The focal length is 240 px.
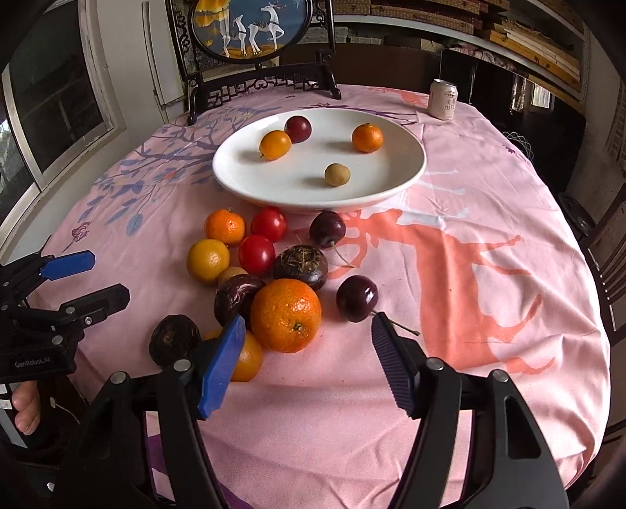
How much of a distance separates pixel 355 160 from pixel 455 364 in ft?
0.814

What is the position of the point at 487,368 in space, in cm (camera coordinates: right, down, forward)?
(12.4, 7.9, 12.0)

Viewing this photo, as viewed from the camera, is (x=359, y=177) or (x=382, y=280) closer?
(x=382, y=280)

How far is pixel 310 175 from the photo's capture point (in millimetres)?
264

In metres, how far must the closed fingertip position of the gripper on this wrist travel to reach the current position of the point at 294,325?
0.010

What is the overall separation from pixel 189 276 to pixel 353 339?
0.477 feet

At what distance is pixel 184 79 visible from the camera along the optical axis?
437 millimetres

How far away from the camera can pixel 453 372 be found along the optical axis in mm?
65

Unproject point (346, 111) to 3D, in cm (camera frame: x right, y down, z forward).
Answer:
(5.9, -23.0, 33.1)

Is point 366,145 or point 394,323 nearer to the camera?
point 394,323

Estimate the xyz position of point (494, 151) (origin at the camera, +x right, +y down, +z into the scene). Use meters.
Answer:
(0.332, -0.186, 0.307)

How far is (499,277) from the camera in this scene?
165mm

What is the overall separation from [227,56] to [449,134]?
53.9cm

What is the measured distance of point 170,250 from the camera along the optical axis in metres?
0.213

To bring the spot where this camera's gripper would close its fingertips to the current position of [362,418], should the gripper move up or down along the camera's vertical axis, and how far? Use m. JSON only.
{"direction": "down", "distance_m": 0.057}

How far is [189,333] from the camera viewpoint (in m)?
0.139

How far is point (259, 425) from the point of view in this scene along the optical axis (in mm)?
112

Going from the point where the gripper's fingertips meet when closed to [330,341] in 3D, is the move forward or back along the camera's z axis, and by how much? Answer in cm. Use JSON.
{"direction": "forward", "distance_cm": 2.3}

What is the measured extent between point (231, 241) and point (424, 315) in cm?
16.3

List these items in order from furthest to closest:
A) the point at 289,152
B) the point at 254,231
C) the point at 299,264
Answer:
the point at 289,152 > the point at 254,231 > the point at 299,264

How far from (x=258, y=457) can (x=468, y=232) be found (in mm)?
251

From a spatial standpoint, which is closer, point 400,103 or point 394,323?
point 394,323

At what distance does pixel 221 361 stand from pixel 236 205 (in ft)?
0.644

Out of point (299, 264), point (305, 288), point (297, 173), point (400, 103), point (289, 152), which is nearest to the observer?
point (305, 288)

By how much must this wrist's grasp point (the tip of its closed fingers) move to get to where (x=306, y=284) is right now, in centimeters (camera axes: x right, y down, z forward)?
(-0.3, -1.9, 1.7)

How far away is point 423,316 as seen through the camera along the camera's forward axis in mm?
156

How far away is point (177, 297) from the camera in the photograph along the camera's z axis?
7.02 inches
